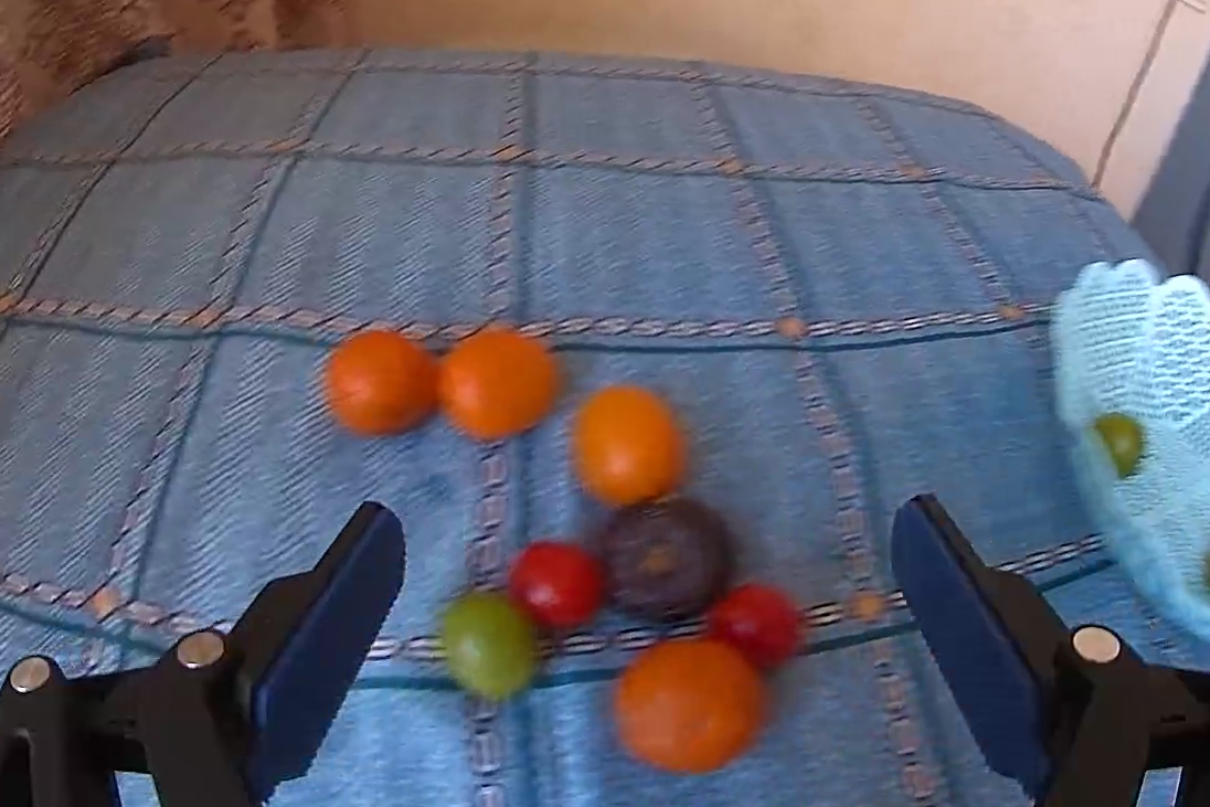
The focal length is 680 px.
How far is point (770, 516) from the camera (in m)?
0.225
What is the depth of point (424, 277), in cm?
27.9
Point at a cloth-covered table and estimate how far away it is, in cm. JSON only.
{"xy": [214, 254], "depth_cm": 26.1}
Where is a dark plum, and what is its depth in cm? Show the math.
Pixel: (667, 558)
Edge pixels: (608, 577), (734, 542)
Size in pixels = √((734 - 608)² + (577 - 542)²) = 131 px
Physical size ≈ 3.8 cm
Distance = focal length × physical size / size in pixels = 680 × 3.8 / 131 = 19.7 cm
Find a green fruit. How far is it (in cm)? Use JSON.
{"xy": [490, 643], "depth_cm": 16.0}
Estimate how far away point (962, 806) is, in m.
0.153
